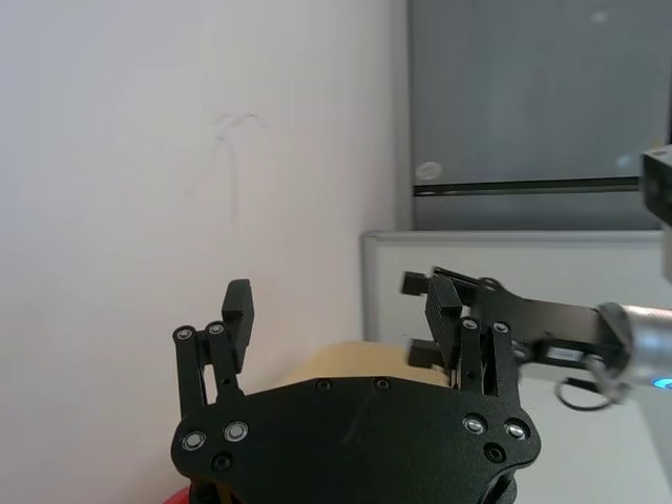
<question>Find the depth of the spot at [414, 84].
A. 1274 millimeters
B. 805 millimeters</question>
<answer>A</answer>
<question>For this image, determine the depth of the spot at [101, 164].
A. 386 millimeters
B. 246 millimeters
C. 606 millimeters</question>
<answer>A</answer>
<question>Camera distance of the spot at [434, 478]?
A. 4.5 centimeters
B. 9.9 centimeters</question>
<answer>B</answer>
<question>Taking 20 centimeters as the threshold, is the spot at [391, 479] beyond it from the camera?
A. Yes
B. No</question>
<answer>B</answer>
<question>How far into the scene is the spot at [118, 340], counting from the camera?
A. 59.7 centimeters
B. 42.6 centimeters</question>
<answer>B</answer>
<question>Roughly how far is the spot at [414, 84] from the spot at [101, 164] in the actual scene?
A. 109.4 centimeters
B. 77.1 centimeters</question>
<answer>A</answer>
